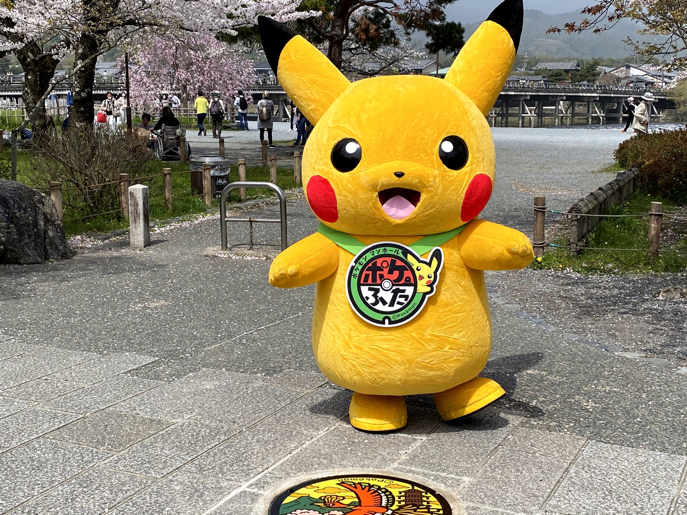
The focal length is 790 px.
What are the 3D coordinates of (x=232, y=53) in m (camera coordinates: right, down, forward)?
(-5.36, -9.79, 38.29)

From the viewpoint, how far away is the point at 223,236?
1110 centimetres

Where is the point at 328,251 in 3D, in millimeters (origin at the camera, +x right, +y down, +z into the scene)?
(-90, -39, 4730)

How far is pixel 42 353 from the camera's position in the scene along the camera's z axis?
21.4 feet

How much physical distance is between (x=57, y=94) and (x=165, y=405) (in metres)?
47.9

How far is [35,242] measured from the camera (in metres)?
10.1

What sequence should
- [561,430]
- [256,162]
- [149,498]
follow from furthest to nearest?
[256,162]
[561,430]
[149,498]

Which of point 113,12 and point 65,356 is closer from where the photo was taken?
point 65,356

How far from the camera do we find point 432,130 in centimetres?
447

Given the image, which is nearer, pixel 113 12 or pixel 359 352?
pixel 359 352

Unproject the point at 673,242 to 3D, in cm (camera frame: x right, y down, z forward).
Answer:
(483, -21, 1153)

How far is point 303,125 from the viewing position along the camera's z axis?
2714 centimetres

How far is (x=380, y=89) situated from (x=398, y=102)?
6.4 inches

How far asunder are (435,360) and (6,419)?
109 inches

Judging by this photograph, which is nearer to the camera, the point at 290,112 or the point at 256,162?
the point at 256,162

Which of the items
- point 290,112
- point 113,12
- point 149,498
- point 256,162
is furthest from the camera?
point 290,112

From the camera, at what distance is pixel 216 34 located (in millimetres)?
24961

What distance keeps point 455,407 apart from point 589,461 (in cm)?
87

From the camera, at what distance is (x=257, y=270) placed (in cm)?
996

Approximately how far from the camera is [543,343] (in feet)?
23.0

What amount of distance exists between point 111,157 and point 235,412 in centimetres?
898

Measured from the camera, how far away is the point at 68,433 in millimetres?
4832

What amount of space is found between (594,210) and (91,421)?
896 cm
